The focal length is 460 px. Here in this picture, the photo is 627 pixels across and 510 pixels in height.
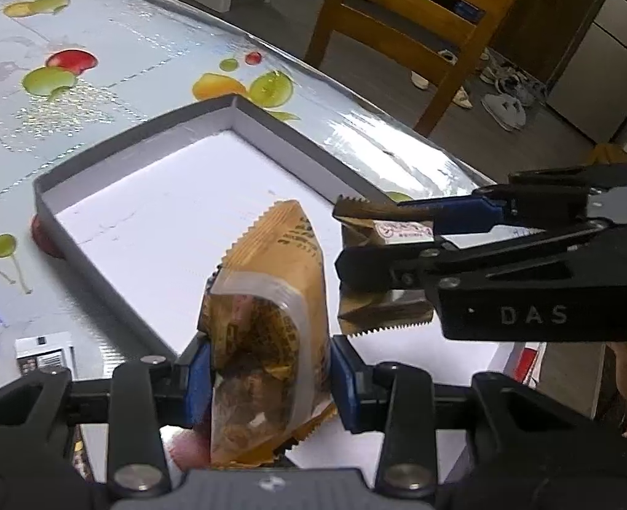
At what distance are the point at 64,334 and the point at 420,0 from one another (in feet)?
3.453

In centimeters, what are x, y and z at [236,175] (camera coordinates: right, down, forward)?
(-6.0, -6.2, 35.2)

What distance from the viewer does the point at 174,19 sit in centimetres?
46.0

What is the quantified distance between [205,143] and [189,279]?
136 millimetres

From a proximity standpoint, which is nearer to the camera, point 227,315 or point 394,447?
point 394,447

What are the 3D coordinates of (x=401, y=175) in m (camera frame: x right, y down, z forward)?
(0.081, -0.072, 0.410)

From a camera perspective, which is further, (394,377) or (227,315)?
(227,315)

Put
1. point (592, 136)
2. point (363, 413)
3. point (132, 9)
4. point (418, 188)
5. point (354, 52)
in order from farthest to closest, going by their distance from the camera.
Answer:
point (592, 136) → point (354, 52) → point (132, 9) → point (418, 188) → point (363, 413)

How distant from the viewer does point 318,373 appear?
13.1 centimetres

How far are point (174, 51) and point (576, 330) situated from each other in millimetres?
460

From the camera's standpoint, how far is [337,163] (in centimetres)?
34.4

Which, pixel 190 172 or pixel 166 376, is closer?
pixel 166 376

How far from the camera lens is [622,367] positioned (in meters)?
0.156

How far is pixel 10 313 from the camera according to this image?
0.226 m

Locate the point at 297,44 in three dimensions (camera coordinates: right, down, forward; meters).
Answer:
(-0.068, -1.084, 2.195)

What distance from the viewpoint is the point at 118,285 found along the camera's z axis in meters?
0.260

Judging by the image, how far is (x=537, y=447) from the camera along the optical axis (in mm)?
66

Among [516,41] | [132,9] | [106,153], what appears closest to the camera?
[106,153]

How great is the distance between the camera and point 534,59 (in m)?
2.959

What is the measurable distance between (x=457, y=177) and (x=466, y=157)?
1765 millimetres

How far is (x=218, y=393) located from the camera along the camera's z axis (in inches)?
5.21

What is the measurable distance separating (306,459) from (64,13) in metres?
0.547

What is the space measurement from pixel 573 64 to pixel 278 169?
3125 mm
